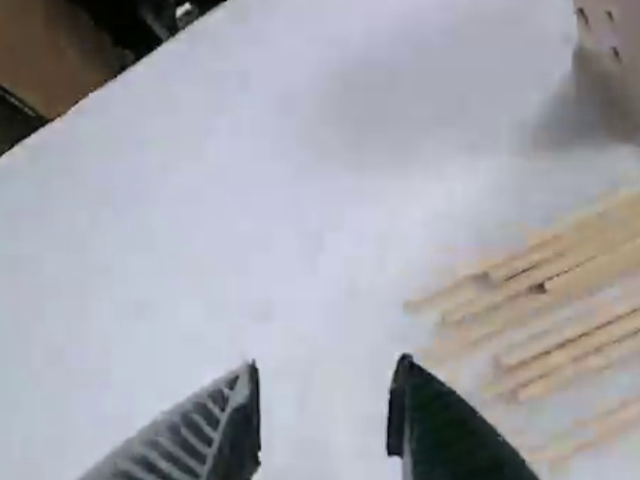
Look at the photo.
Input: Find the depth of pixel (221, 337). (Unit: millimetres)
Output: 273 millimetres
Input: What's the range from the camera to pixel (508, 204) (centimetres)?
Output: 24 centimetres
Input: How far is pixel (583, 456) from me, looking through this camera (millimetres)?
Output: 190 millimetres
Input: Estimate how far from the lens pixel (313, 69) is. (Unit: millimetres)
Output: 338 millimetres
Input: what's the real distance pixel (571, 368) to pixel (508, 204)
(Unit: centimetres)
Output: 7 centimetres
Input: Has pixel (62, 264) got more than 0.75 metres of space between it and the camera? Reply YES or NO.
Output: NO
